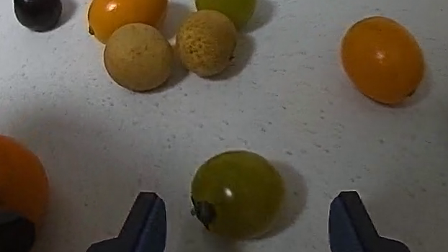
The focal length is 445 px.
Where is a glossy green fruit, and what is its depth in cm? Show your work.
Pixel: (238, 193)
Edge pixels: (193, 175), (280, 212)
Size in the image = √((280 − 193)² + (212 − 175)²) = 95 px
Physical size ≈ 2.8 cm
Depth = focal length × physical size ÷ size in the image = 445 × 2.8 ÷ 95 = 13.1 cm
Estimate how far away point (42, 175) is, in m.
0.136
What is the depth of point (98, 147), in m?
0.165
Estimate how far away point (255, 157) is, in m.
0.133
